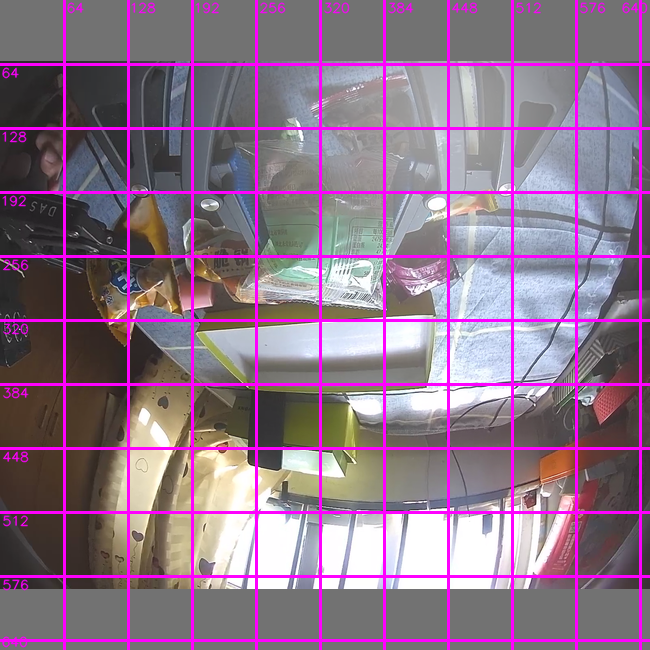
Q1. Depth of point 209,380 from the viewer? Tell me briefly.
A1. Roughly 18.9 in.

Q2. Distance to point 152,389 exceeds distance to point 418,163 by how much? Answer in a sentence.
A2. Point 152,389 sits 27.5 in further back.

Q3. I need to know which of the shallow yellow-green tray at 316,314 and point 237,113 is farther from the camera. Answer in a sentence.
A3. I'd go with the shallow yellow-green tray at 316,314.

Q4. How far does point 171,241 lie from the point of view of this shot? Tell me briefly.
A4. Roughly 8.8 in.

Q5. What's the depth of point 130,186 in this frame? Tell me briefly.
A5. Estimated at 2.2 in.

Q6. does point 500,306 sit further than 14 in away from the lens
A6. No

